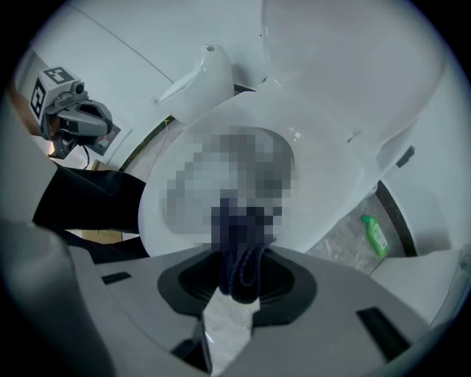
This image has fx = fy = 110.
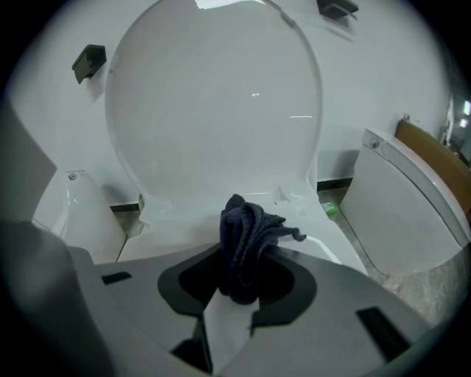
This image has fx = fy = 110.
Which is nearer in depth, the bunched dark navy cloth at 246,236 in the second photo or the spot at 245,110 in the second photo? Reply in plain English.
Between the spot at 245,110 in the second photo and the bunched dark navy cloth at 246,236 in the second photo, the nearer to the camera turns out to be the bunched dark navy cloth at 246,236 in the second photo.

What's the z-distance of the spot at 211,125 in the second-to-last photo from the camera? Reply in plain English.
Measured from the camera, the spot at 211,125 in the second-to-last photo is 25.9 centimeters away.

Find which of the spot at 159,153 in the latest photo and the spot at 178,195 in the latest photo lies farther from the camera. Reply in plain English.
Of the two, the spot at 159,153 in the latest photo and the spot at 178,195 in the latest photo, the farther is the spot at 178,195 in the latest photo.

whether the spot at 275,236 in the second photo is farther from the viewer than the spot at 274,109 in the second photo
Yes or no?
No.

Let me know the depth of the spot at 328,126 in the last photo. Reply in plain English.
The depth of the spot at 328,126 in the last photo is 42.2 centimeters.

